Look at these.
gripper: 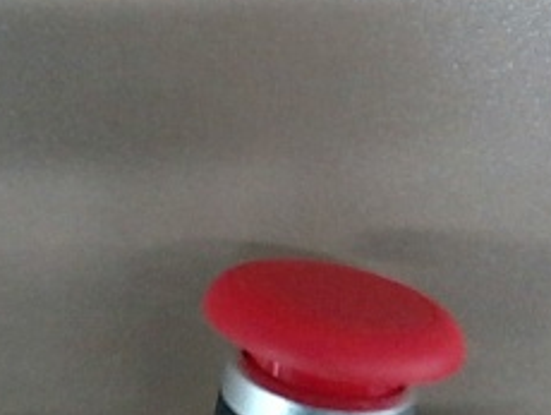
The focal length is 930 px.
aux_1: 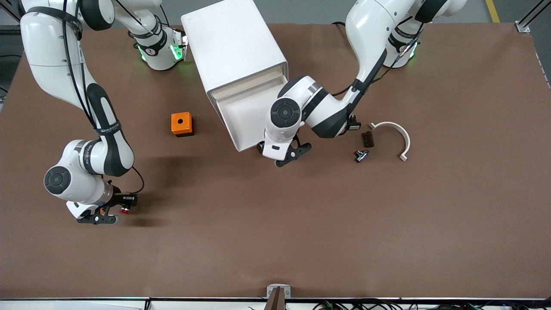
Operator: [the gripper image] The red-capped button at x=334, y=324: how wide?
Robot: approximately 3.7 cm
